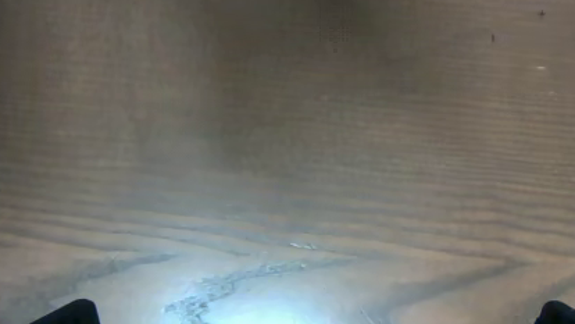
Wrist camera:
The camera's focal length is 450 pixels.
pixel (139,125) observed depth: 27.2 cm
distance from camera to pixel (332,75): 27.9 cm
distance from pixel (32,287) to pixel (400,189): 22.5 cm
